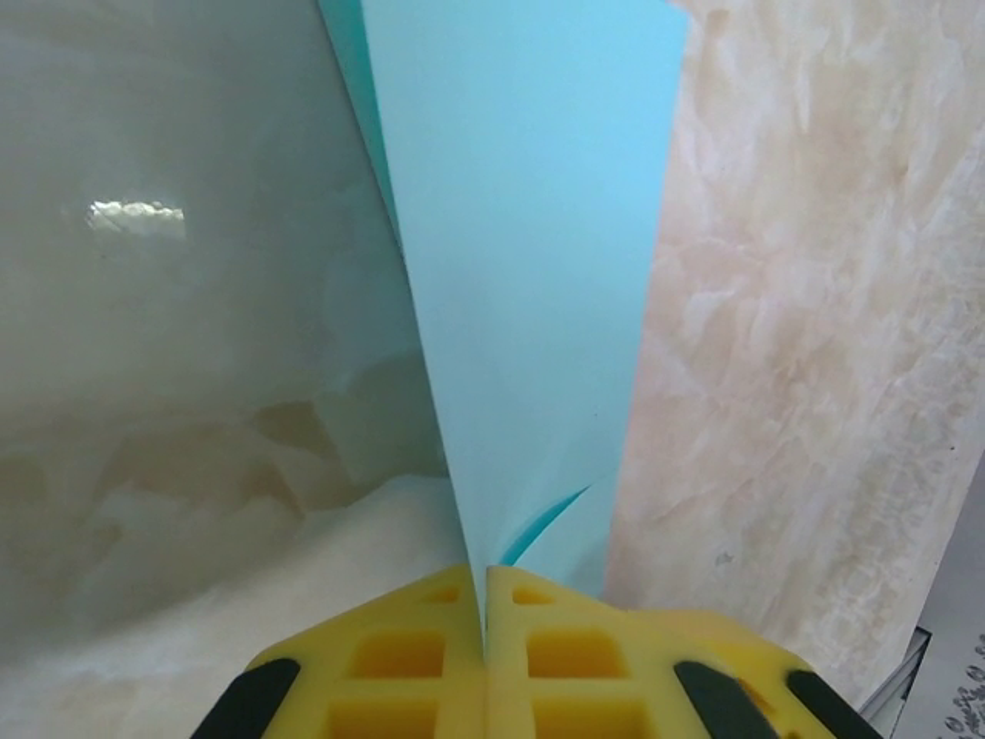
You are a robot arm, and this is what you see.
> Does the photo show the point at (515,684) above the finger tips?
No.
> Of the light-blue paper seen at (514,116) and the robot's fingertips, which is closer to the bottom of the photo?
The robot's fingertips are nearer the bottom of the photo than the light-blue paper seen at (514,116).
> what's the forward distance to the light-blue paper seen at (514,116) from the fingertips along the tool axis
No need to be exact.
The forward offset of the light-blue paper seen at (514,116) from the gripper's fingertips along the tool axis is 0.04m.
